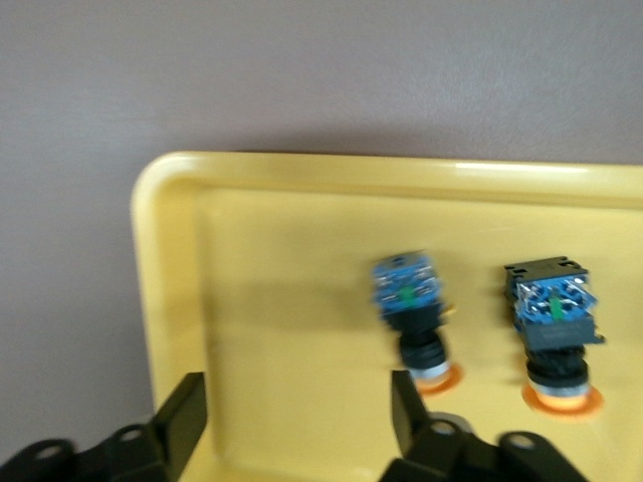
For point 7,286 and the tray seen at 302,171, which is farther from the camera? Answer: point 7,286
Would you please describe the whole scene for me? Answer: A yellow tray with rounded corners rests on a plain grey surface. Inside it are two similar components with blue and black bodies and orange round ends. Two black gripper fingers reach in from the bottom of the view.
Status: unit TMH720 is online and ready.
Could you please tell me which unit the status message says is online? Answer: The unit reported online is TMH720.
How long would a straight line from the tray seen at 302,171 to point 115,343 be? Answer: around 206 mm
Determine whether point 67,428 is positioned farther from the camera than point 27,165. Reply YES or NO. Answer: YES
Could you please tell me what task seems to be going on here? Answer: Picking parts from a tray
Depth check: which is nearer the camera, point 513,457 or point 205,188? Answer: point 513,457
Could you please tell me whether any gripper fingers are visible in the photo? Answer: Yes, gripper fingers are visible.
